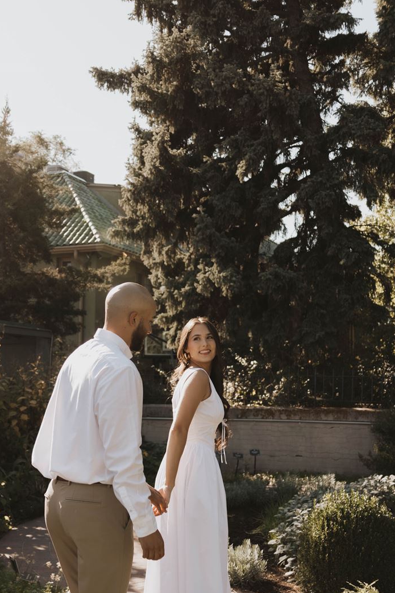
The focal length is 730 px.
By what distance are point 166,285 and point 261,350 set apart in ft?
8.02

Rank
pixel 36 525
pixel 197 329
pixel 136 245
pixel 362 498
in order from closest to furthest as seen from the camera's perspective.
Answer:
1. pixel 197 329
2. pixel 362 498
3. pixel 36 525
4. pixel 136 245

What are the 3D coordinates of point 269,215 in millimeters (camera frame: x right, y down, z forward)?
(1459, -1630, 15033)

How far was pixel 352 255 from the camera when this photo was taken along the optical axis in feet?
45.6

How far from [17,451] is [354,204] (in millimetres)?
8556

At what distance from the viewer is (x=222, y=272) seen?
1456 cm

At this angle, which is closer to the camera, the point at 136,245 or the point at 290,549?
the point at 290,549

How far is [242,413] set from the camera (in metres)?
14.2

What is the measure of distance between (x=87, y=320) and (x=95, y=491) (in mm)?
20780

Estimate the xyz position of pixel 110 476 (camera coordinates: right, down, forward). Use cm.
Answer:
(-38, 78, 316)

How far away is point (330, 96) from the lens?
15523 mm

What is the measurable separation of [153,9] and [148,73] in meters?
1.47

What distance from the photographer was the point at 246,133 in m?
15.1

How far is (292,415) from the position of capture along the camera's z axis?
544 inches

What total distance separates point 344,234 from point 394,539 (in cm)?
925

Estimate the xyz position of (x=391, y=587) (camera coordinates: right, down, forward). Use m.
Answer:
(1.50, 2.25, 5.56)

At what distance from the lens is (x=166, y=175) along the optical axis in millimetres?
15767

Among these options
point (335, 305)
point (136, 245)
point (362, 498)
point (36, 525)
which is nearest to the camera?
point (362, 498)

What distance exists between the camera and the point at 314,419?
13.6 metres

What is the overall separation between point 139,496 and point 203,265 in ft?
39.4

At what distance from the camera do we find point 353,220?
15019 millimetres

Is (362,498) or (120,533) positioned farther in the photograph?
(362,498)
